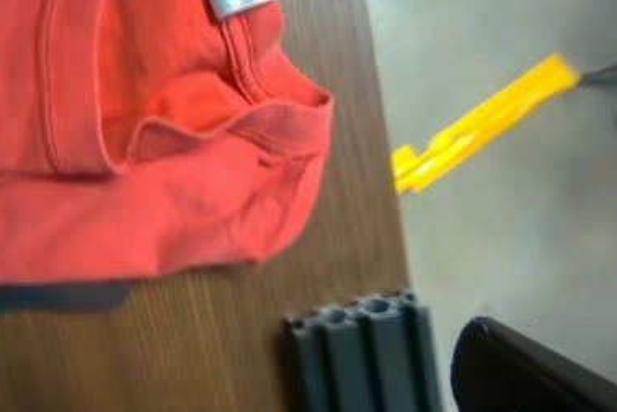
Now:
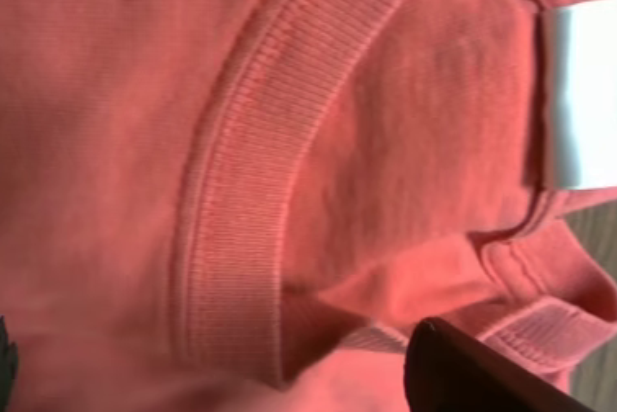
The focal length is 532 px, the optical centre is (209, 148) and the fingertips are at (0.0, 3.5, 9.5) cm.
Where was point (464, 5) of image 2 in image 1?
out of view
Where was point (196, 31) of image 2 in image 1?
out of view
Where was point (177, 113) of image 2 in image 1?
[23, 30]
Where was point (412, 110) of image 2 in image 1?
[140, 0]
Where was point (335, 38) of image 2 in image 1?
out of view
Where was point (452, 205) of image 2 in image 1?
[175, 43]
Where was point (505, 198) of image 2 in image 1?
[203, 33]
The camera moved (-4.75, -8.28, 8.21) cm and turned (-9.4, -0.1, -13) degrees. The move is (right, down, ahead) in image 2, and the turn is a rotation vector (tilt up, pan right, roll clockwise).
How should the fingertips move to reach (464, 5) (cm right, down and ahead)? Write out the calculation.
In image 1: out of view, so can't triangulate
Depth ≈ 9.7 cm
Right of the camera = (x - centre x) · depth / focal length = (464 - 209) · 9.7 / 532 = 4.6 cm
Down from the camera = (y - centre y) · depth / focal length = (5 - 148) · 9.7 / 532 = -2.6 cm
Offset = (right, down, depth) - fingertips = (4.6, -2.6, 9.7) - (0.0, 3.5, 9.5) = (4.6, -6.1, 0.2) cm
Between the fingers? no
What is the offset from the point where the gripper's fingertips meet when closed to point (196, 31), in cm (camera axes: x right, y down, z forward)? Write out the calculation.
In image 1: out of view, so can't triangulate
Depth ≈ 9.9 cm
Right of the camera = (x - centre x) · depth / focal length = (196 - 209) · 9.9 / 532 = -0.2 cm
Down from the camera = (y - centre y) · depth / focal length = (31 - 148) · 9.9 / 532 = -2.2 cm
Offset = (right, down, depth) - fingertips = (-0.2, -2.2, 9.9) - (0.0, 3.5, 9.5) = (-0.2, -5.7, 0.4) cm
Between the fingers? no
